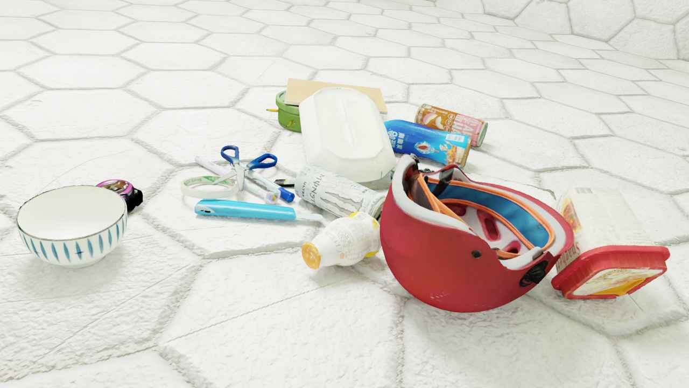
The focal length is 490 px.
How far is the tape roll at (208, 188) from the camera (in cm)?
75.3
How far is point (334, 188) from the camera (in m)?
0.718
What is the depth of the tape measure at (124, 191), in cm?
69.5
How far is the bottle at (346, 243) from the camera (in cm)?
64.3
